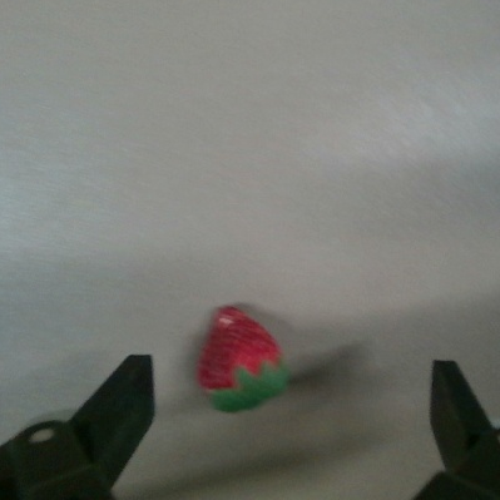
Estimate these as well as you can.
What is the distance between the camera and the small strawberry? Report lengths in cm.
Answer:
16.7 cm
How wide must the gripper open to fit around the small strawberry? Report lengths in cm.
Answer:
3.1 cm
